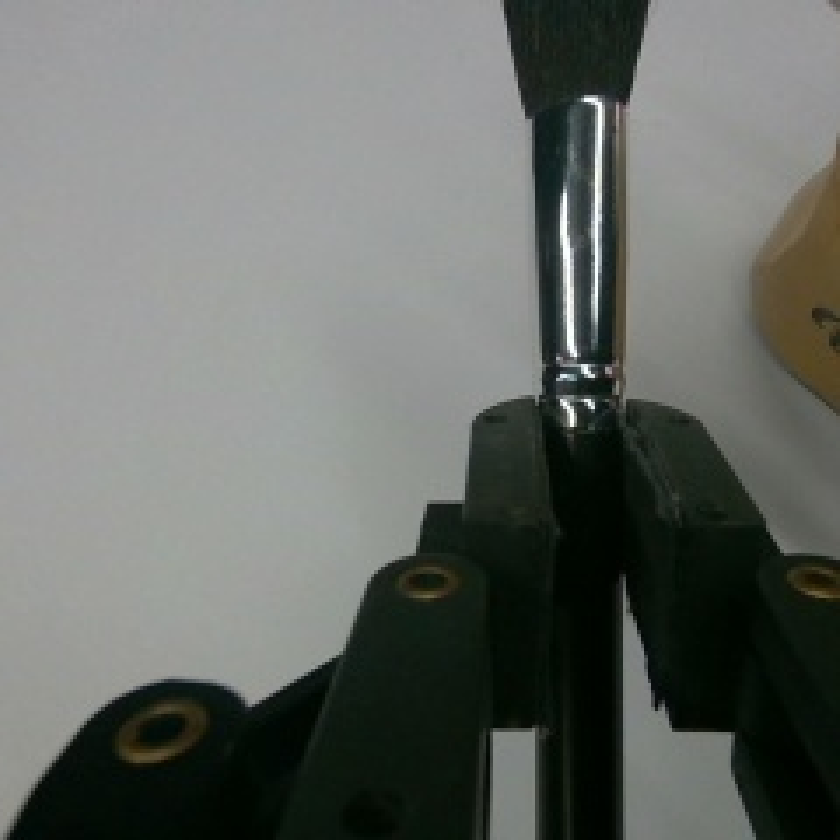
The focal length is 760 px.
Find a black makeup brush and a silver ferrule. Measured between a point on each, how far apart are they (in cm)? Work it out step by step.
Black makeup brush: pixel (575, 40), depth ≈ 8.6 cm
Silver ferrule: pixel (575, 127), depth ≈ 8.6 cm
Gap across the image ≈ 1.0 cm
Depth gap = 8.6 - 8.6 = 0.0 cm
Straight-line distance = √(gap across the image² + depth gap²) = √(1.0² + 0.0²) = 1.0 cm
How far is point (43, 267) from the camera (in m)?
0.22
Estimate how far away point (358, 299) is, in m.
0.21
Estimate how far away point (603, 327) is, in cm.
8.8
